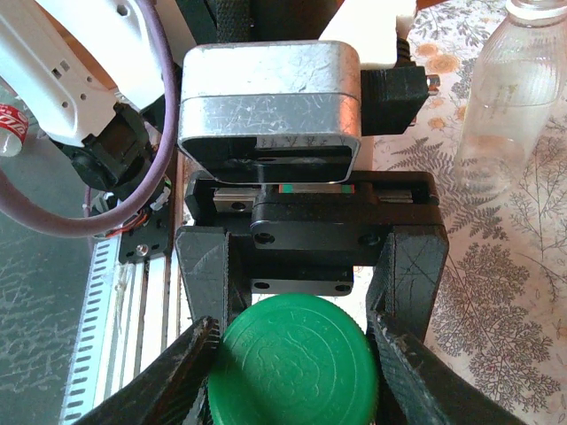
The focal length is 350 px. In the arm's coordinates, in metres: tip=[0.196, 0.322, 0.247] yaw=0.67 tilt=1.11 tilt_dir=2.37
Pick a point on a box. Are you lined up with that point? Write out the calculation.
Box: pixel (270, 97)
Going straight down, the gripper lands at: (292, 331)
Gap right in the picture ≈ 0.009 m (as if seen from straight overhead; perspective puts the point's pixel left of the landing spot)
Gap up in the picture ≈ 0.034 m
Picture right, in the arm's axes = (cos(yaw), sin(yaw)) = (cos(0.67), sin(0.67)) = (0.784, 0.621)
Picture up, in the arm's axes = (-sin(yaw), cos(yaw)) = (-0.621, 0.784)
Move = gap right * picture right + gap up * picture up = 0.009 * (0.784, 0.621) + 0.034 * (-0.621, 0.784) = (-0.014, 0.032) m
New position = tip + move = (0.196, 0.322) + (-0.014, 0.032) = (0.182, 0.354) m
Length of the move = sqrt((-0.014)^2 + 0.032^2) = 0.035 m
Lined up (within 0.02 m)? 0.035 >= 0.02, so no
